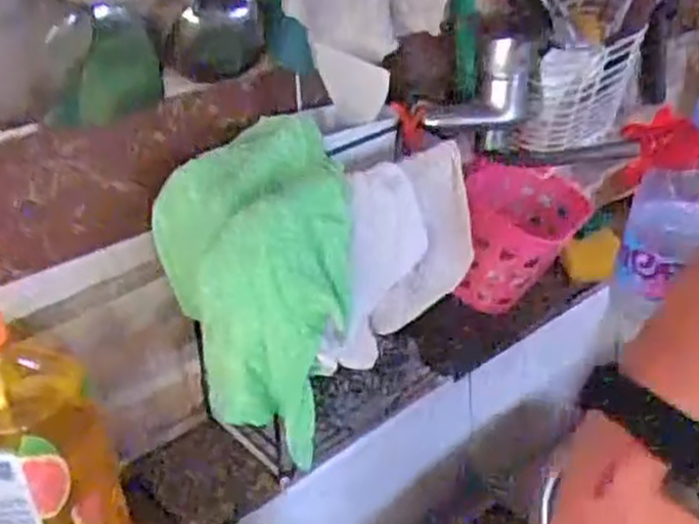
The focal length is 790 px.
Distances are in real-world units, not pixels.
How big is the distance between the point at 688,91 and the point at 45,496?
3.560ft

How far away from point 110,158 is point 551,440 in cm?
58.9

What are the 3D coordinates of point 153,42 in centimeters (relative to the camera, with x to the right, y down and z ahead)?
(-14.1, -15.8, 57.5)

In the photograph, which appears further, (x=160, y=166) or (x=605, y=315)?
(x=605, y=315)

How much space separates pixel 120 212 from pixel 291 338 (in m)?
0.193

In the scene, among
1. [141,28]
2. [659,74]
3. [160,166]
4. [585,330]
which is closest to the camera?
[141,28]

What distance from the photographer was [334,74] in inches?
25.03

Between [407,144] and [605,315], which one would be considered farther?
[605,315]

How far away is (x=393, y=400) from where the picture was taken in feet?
2.448

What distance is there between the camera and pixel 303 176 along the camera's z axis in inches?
22.02

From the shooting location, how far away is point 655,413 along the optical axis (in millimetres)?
289

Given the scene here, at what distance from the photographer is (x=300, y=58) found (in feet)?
2.051

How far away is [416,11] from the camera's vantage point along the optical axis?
2.140 ft

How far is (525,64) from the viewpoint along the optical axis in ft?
2.200

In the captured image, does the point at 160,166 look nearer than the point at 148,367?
Yes

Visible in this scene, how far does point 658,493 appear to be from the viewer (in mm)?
283

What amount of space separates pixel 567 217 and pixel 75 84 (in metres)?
0.596

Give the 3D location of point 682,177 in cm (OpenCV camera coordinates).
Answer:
(23.3, -5.9, 54.9)

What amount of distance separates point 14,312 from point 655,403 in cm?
46.4

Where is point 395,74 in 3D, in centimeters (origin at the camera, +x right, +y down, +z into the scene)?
(3.8, -15.7, 66.2)

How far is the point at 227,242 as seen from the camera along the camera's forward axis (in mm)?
543

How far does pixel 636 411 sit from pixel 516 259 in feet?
1.609

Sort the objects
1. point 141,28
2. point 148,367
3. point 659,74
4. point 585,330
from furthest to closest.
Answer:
point 659,74 > point 585,330 > point 148,367 > point 141,28
